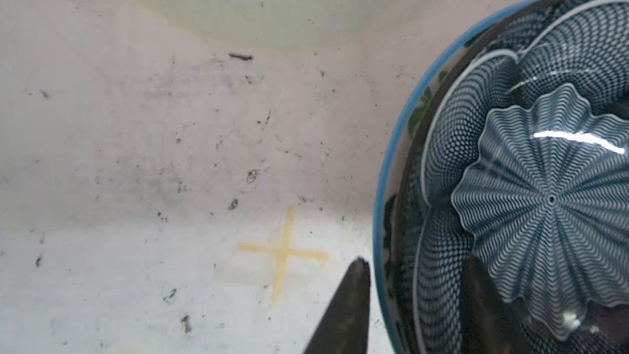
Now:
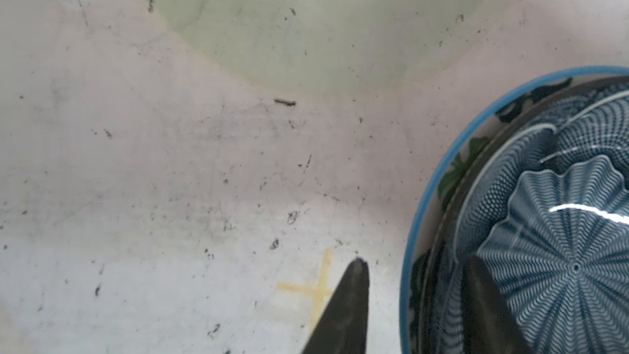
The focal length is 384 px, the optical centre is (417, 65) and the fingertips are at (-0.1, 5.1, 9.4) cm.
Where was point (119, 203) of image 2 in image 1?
[60, 167]
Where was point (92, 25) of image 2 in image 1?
out of view
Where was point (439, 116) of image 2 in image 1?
[404, 67]
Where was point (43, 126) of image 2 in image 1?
out of view
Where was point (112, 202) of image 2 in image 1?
[52, 167]
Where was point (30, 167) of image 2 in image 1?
out of view
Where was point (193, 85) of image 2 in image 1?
[139, 40]
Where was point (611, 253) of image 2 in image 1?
[584, 180]
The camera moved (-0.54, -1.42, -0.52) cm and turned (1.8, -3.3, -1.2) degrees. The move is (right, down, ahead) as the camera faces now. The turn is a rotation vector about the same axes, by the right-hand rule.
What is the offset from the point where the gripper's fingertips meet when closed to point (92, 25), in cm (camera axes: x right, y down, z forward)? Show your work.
Same point in image 1: out of view, so can't triangulate
Depth by eye ≈ 16.0 cm
Right of the camera ≈ -13.5 cm
Down from the camera ≈ -1.5 cm
Offset = (right, down, depth) − fingertips = (-13.5, -1.5, 16.0) − (-0.1, 5.1, 9.4) = (-13.4, -6.6, 6.6) cm
Between the fingers? no
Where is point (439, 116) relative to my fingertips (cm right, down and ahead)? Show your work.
Same point in image 1: (404, 67)
Lens distortion: small, but non-square pixels can throw off triangulation
Depth by eye ≈ 16.4 cm
Right of the camera ≈ 0.9 cm
Down from the camera ≈ 2.0 cm
Offset = (right, down, depth) − fingertips = (0.9, 2.0, 16.4) − (-0.1, 5.1, 9.4) = (1.0, -3.1, 7.0) cm
Between the fingers? no
